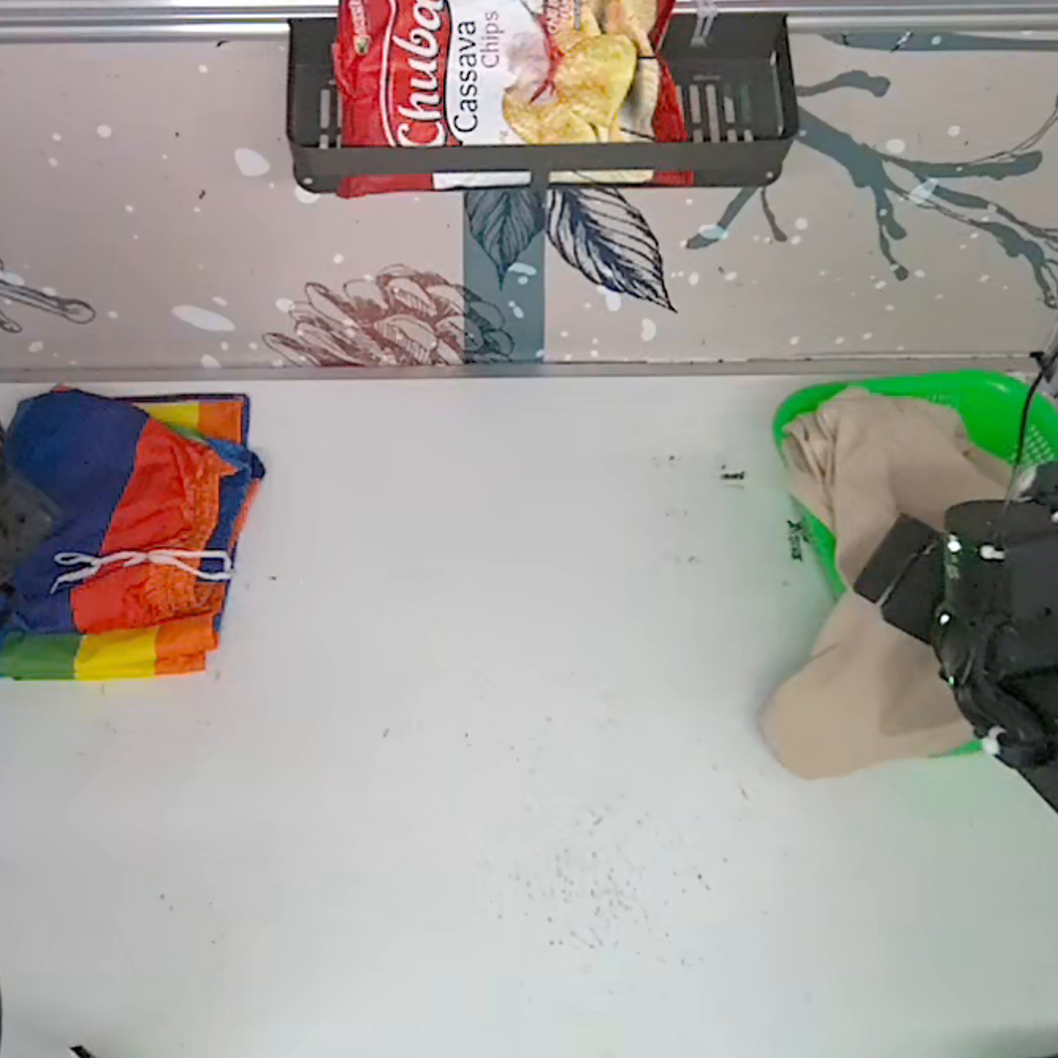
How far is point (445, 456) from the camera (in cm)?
115.8
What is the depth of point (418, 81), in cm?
91.1
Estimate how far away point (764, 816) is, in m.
0.921
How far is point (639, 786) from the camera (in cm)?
93.2
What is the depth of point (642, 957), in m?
0.850
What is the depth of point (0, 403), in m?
1.236
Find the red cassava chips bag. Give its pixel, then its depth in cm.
(428, 54), 91.0 cm
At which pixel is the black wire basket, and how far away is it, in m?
(742, 100), 0.972 m
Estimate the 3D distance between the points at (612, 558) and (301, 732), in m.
0.328
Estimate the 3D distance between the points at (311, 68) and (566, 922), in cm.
70.3
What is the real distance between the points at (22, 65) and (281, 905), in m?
0.758
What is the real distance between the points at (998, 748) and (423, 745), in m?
0.478
